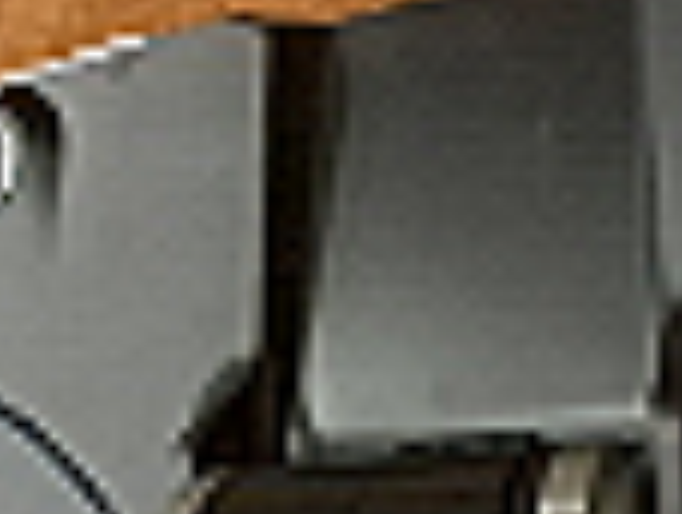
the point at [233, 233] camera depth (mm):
539
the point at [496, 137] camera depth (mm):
512
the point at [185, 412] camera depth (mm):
523
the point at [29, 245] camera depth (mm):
603
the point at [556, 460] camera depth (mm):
336
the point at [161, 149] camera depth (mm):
577
